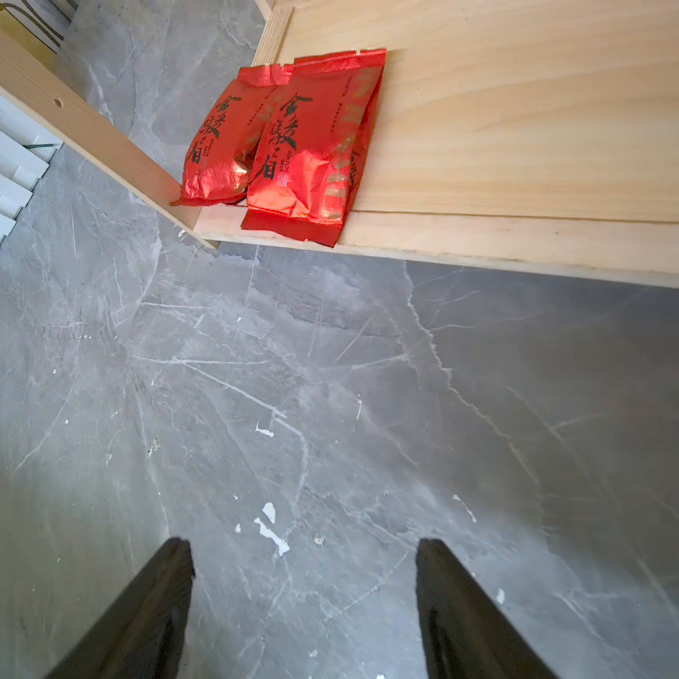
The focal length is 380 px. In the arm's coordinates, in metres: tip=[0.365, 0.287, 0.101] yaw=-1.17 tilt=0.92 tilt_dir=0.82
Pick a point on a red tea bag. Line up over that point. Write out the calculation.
Red tea bag: pixel (218, 163)
Where the gripper would land: (393, 529)
Error right in the picture ≈ -0.072 m
Error up in the picture ≈ 0.178 m
Picture right, in the arm's axes = (cos(yaw), sin(yaw)) = (cos(-1.17), sin(-1.17)) = (0.390, -0.921)
Picture up, in the arm's axes = (-sin(yaw), cos(yaw)) = (0.921, 0.390)
Move = error right × picture right + error up × picture up = -0.072 × (0.390, -0.921) + 0.178 × (0.921, 0.390) = (0.136, 0.136) m
New position = tip + move = (0.365, 0.287) + (0.136, 0.136) = (0.501, 0.423) m
Length of the move = √(0.136² + 0.136²) = 0.192 m
Lined up before the move (within 0.02 m)? 0.192 ≥ 0.02, so no
